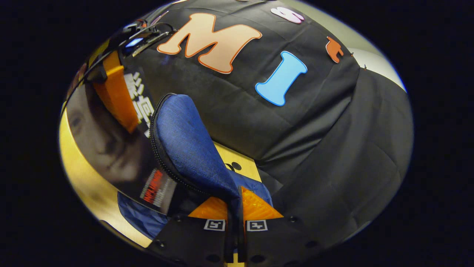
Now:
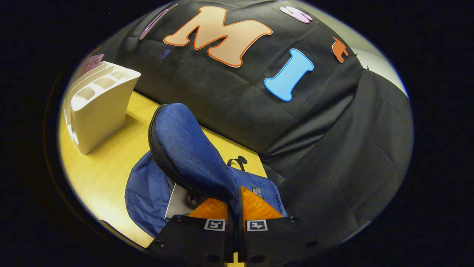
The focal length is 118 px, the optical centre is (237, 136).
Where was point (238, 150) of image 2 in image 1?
[232, 156]
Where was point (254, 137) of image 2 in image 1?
[249, 143]
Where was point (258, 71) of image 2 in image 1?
[249, 77]
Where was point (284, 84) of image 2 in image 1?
[277, 88]
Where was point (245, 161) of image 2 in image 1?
[239, 168]
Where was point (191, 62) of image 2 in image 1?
[183, 71]
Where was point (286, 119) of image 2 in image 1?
[281, 124]
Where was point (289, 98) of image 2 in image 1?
[282, 102]
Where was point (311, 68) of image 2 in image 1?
[305, 70]
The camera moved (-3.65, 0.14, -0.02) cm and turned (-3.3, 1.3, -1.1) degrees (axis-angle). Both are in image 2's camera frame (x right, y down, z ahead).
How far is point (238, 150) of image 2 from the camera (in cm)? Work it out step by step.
Same point in image 1: (232, 156)
Lens distortion: small
Corrected for the turn = (232, 156) rotated by (3.3, -1.3, 1.1) degrees = (229, 149)
Parallax in x = 229 - 238 = -9 px, too small to triangulate
Depth by eye ≈ 53.4 cm
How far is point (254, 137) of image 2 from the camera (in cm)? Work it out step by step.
Same point in image 1: (249, 143)
Lens distortion: small
Corrected for the turn = (249, 143) rotated by (3.3, -1.3, 1.1) degrees = (246, 136)
Parallax in x = 246 - 254 = -8 px, too small to triangulate
Depth by eye ≈ 53.5 cm
